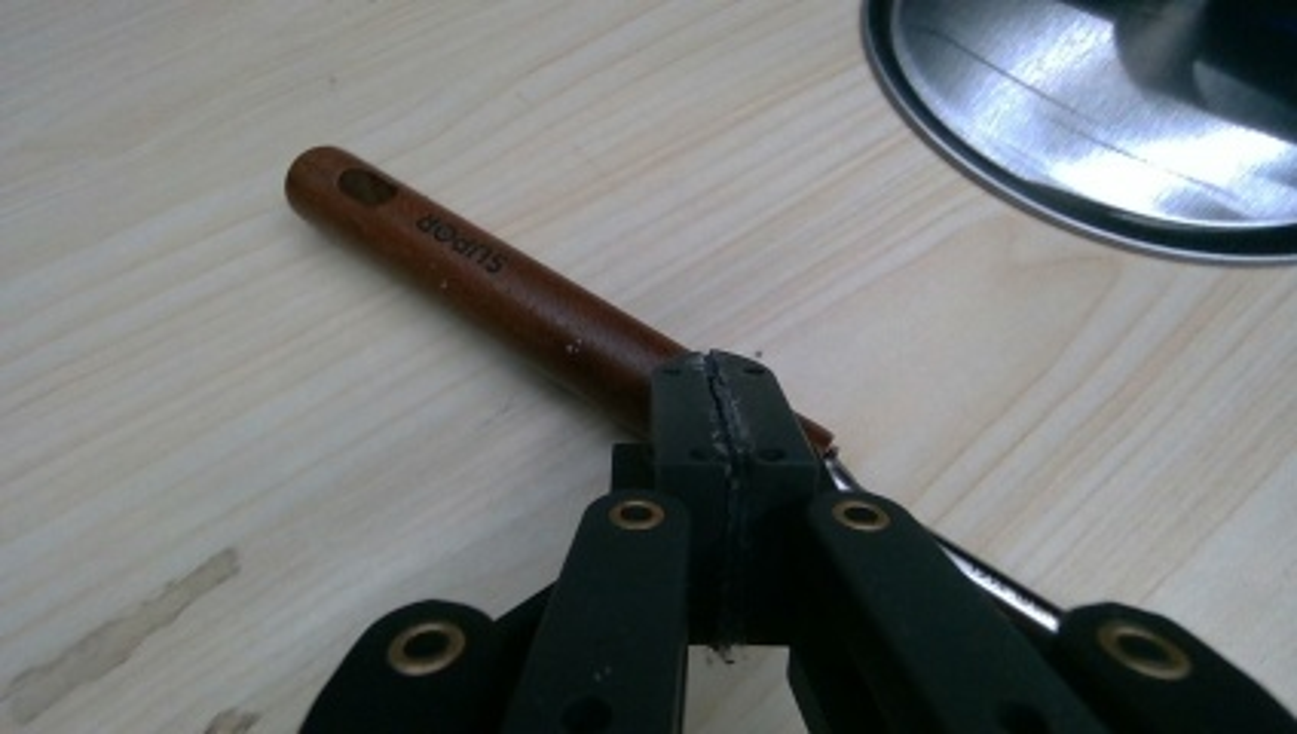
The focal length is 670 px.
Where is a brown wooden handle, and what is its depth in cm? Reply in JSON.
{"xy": [598, 350], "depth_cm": 10.4}
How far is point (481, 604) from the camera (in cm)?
11.5
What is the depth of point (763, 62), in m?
0.179
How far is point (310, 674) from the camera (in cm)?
11.0
